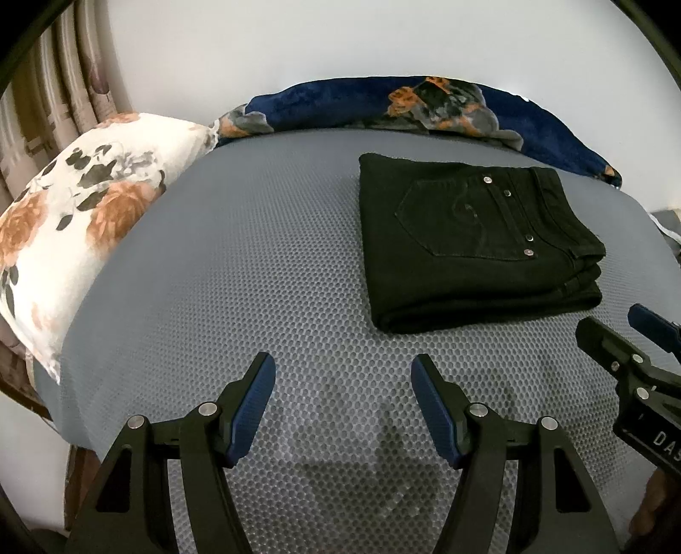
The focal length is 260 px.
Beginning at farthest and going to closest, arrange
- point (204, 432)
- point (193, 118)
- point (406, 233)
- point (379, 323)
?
1. point (193, 118)
2. point (406, 233)
3. point (379, 323)
4. point (204, 432)

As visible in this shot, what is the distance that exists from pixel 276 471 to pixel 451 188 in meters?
0.32

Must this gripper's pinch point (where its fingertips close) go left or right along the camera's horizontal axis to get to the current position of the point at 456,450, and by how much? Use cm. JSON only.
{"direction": "right", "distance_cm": 3.4}

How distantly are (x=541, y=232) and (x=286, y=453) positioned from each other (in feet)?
1.03

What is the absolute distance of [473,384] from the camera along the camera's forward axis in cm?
17.9

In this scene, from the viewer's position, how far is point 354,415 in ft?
0.60

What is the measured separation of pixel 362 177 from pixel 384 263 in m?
0.13

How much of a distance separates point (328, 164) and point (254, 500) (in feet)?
1.42

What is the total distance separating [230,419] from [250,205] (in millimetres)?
319

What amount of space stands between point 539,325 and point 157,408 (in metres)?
0.38

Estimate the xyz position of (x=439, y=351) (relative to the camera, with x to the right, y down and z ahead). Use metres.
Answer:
(0.079, 0.052, 0.200)

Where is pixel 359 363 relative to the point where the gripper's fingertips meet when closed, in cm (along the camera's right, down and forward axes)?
(1.5, 2.5, 7.4)

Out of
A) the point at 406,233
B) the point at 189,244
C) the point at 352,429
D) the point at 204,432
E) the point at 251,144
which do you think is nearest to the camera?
the point at 204,432

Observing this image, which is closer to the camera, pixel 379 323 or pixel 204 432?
pixel 204 432

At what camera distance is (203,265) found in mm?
279

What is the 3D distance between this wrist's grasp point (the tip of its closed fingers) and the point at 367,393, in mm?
80

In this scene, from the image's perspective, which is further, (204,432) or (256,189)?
(256,189)

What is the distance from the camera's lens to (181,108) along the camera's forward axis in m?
0.54

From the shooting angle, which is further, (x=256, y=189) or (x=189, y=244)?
(x=256, y=189)

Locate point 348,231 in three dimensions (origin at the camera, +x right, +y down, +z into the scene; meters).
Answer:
(0.007, -0.062, 0.286)

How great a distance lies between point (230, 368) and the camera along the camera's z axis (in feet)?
0.68

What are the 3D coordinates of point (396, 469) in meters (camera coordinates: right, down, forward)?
(0.039, 0.131, 0.154)

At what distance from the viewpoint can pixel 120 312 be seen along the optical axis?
0.821 ft

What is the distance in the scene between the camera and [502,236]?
22.1 centimetres

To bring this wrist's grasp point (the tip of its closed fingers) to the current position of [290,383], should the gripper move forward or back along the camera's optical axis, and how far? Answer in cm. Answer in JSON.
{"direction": "forward", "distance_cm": 6.8}

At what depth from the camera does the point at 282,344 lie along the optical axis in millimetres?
219

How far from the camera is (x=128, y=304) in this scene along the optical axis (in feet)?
0.84
